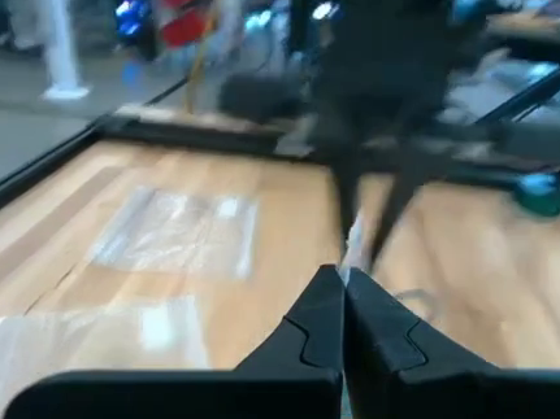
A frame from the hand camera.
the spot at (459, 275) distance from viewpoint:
43.6 cm
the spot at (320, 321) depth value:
7.3 cm
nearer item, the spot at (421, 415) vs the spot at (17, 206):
the spot at (421, 415)
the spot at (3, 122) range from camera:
263.5 cm
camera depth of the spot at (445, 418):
4.4 cm
